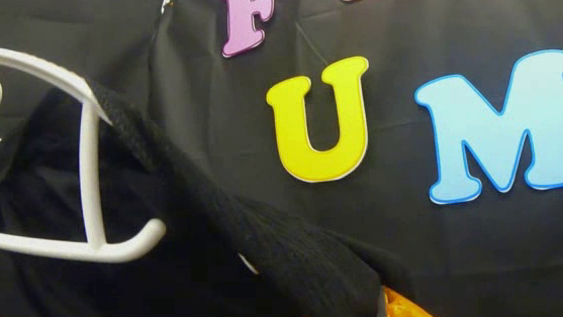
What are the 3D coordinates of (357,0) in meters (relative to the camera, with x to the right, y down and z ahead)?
(0.169, -0.460, 0.720)

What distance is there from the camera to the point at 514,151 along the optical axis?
456 mm

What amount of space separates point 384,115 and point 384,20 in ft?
0.89

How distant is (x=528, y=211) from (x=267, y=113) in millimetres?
653

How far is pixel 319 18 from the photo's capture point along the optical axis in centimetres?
77.9

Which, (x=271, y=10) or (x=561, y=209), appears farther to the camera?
(x=271, y=10)

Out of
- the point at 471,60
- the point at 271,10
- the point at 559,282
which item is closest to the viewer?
the point at 559,282

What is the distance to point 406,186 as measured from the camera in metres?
0.58

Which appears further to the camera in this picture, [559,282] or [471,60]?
[471,60]

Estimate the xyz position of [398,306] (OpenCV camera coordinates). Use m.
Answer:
(0.042, 0.067, 0.108)

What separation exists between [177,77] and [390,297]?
1.13 m

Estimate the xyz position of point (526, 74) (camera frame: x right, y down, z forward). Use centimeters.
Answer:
(44.0, -18.2, 45.0)

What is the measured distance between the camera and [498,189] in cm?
46.8

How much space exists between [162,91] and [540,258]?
1.21 meters

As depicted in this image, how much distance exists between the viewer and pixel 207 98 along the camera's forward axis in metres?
0.99

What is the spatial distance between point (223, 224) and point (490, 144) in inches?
21.37

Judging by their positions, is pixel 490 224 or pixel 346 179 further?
pixel 346 179

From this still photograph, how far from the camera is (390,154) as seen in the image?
0.61 meters

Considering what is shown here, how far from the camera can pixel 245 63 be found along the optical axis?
916mm

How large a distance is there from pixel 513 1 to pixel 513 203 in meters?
0.49

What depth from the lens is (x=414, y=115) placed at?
589 millimetres

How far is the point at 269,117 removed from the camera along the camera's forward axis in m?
0.82

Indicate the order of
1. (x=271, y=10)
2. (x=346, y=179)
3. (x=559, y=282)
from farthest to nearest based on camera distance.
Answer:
1. (x=271, y=10)
2. (x=346, y=179)
3. (x=559, y=282)
